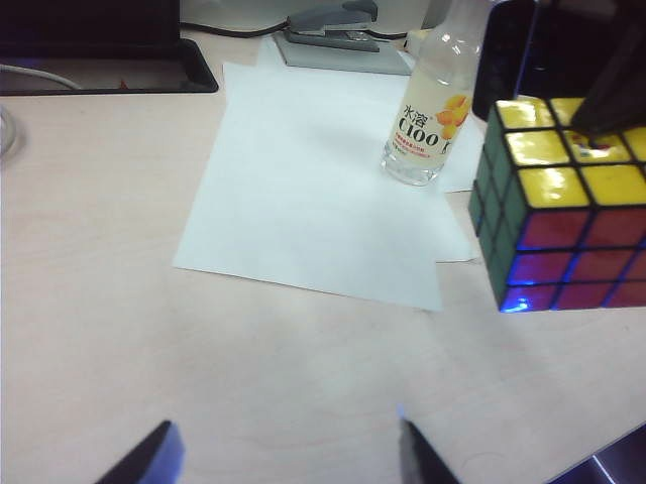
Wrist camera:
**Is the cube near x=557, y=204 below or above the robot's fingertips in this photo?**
The cube near x=557, y=204 appears above the robot's fingertips in the photo.

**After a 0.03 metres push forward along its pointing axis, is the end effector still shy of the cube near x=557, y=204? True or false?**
true

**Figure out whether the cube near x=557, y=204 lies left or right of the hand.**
Looks like right.

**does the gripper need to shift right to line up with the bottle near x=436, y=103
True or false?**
true

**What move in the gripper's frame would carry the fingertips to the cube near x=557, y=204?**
Shift 8 centimetres to the right, 2 centimetres up and 6 centimetres forward.

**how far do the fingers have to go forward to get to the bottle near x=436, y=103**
35 centimetres or so.

